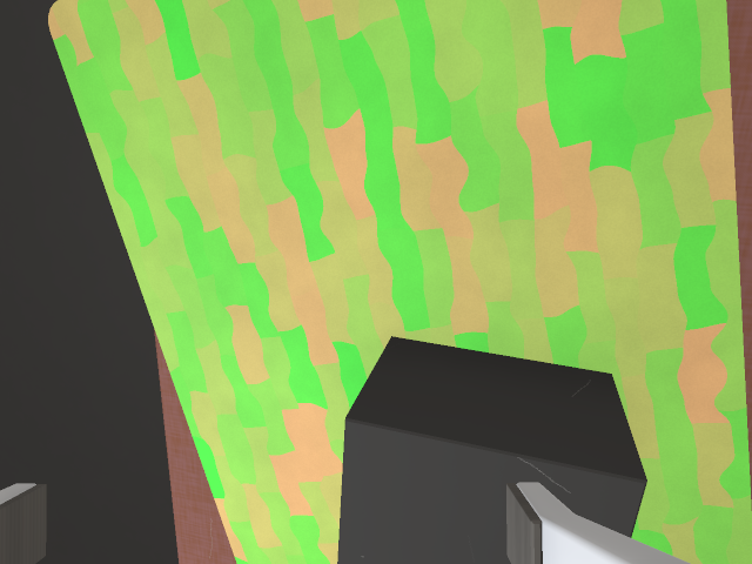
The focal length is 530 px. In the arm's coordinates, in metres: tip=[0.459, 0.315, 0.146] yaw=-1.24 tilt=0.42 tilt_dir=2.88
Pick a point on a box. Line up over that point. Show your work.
Box: pixel (471, 442)
Where the gripper would land: (411, 291)
Offset right in the picture ~ 0.037 m
Offset up in the picture ~ -0.028 m
Picture right, in the arm's axes = (cos(yaw), sin(yaw)) = (cos(-1.24), sin(-1.24)) = (0.325, -0.946)
Picture up, in the arm's axes = (-sin(yaw), cos(yaw)) = (0.946, 0.325)
Move = offset right * picture right + offset up * picture up = 0.037 * (0.325, -0.946) + (-0.028) * (0.946, 0.325) = (-0.014, -0.044) m
New position = tip + move = (0.459, 0.315) + (-0.014, -0.044) = (0.445, 0.271) m
Distance to move = sqrt((-0.014)**2 + (-0.044)**2) = 0.046 m
Lined up before moving (within 0.02 m)? 0.046 >= 0.02, so no
